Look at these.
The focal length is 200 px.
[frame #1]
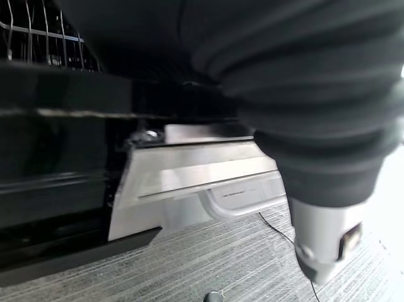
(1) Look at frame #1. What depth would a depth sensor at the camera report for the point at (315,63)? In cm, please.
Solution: 4.6 centimetres.
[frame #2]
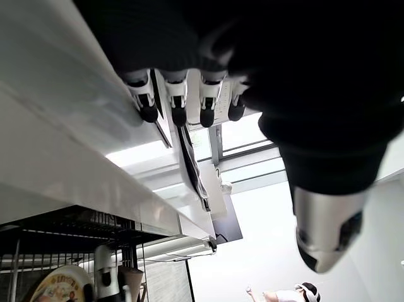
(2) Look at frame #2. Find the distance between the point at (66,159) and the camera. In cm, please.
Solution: 11.2 centimetres.
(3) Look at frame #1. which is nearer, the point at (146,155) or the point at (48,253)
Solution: The point at (146,155).
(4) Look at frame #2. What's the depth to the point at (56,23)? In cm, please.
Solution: 10.0 centimetres.
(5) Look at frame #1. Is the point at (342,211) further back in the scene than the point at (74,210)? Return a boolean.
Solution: False
